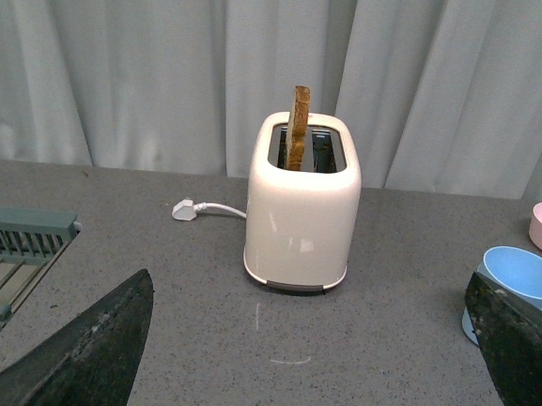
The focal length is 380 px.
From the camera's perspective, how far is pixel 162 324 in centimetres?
42.5

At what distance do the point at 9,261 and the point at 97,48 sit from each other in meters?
0.374

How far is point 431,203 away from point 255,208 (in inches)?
16.09

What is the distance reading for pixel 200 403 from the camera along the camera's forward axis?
1.146ft

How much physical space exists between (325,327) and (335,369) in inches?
2.19

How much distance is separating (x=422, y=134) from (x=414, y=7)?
0.199 meters

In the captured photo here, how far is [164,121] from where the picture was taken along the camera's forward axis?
690mm

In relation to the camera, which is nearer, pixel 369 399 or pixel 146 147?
pixel 369 399

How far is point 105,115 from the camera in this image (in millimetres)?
699

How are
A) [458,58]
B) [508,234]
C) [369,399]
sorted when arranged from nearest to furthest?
[369,399]
[458,58]
[508,234]

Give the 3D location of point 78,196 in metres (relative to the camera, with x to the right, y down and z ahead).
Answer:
(-0.334, -0.010, 0.648)

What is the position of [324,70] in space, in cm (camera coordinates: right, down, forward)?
(8.8, -21.7, 62.3)

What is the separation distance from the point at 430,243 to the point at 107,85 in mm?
611

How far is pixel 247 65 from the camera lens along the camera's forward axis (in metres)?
0.618

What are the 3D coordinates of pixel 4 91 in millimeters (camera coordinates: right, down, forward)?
(-483, -201, 681)

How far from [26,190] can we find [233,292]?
45.1 centimetres

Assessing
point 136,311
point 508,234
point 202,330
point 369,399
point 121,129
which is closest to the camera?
point 136,311

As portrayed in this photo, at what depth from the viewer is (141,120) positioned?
0.696m

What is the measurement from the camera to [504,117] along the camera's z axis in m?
0.632

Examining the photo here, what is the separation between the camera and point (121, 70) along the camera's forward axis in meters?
0.650

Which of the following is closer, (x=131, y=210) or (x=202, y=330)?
(x=202, y=330)

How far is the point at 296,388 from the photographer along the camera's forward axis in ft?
1.205
